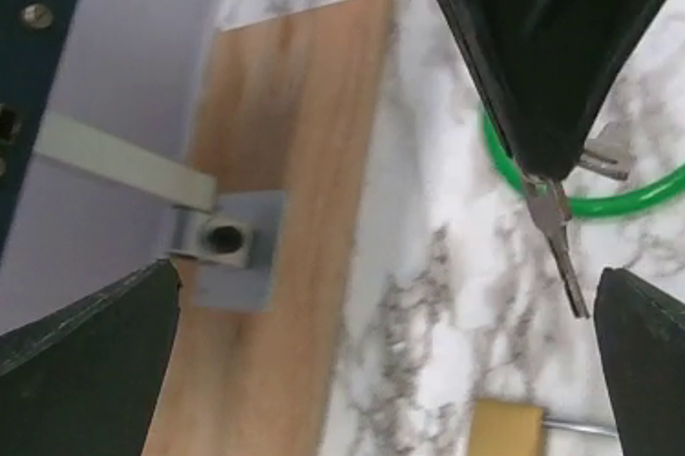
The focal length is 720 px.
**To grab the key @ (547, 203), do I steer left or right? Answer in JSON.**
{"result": "right"}

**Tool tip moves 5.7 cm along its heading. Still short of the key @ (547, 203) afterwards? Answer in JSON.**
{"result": false}

